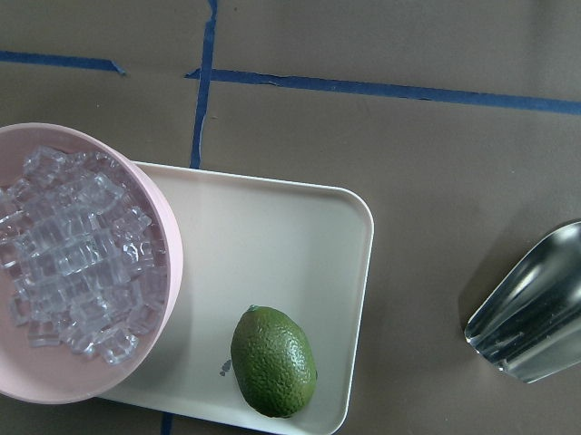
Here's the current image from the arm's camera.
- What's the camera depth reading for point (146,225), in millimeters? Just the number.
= 330
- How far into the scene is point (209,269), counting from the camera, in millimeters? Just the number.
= 384
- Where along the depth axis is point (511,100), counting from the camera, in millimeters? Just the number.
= 344
